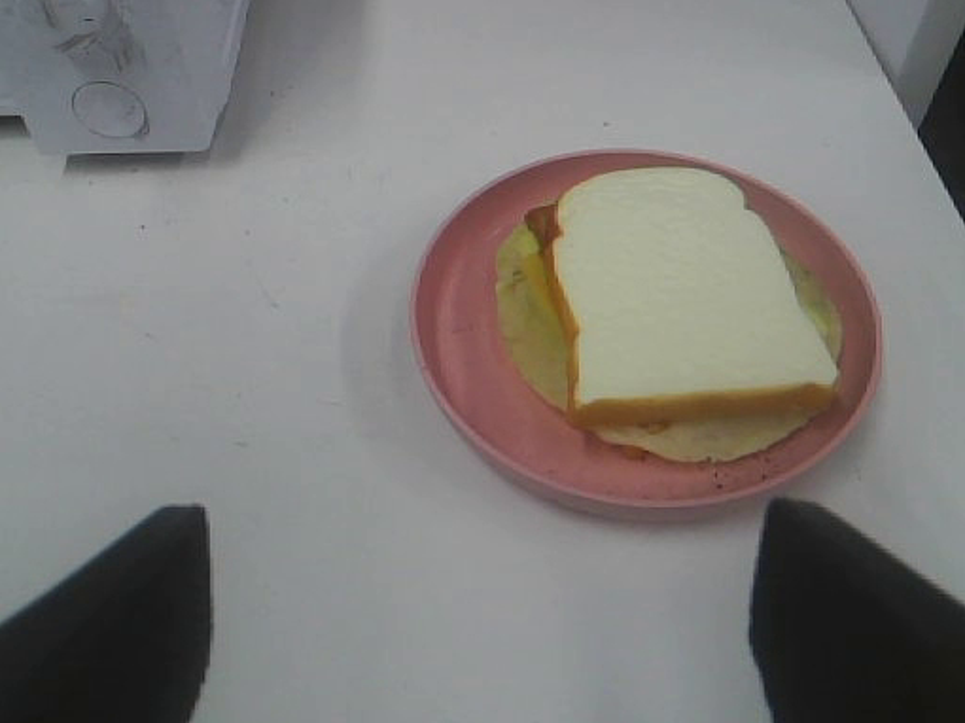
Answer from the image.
Counting only the direction the gripper points, the pink plate located at x=466, y=371 is ahead of the jaw tips by 29.7 cm.
The side offset from the fingertips to the pink plate located at x=466, y=371 works out to 0.1 cm left.
